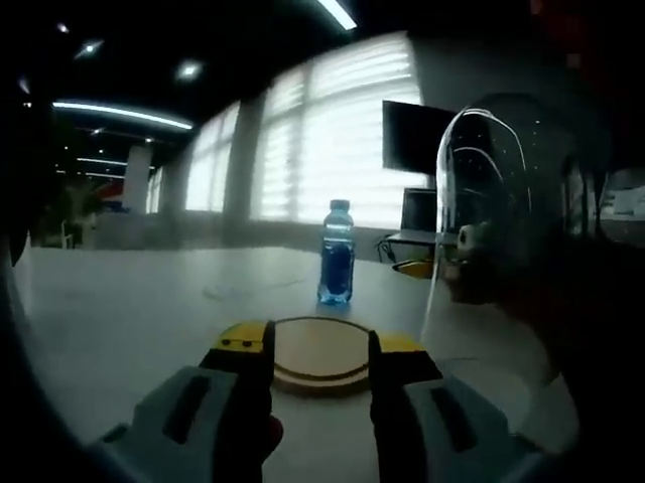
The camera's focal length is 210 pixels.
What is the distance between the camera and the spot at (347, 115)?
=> 158.1 centimeters
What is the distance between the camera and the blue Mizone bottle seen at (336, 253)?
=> 40.5 centimeters
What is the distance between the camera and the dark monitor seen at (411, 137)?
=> 90.0 centimeters
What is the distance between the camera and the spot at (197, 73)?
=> 188.9 centimeters
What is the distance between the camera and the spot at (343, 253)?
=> 40.5 centimeters
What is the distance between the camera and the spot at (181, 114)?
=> 275.1 centimeters
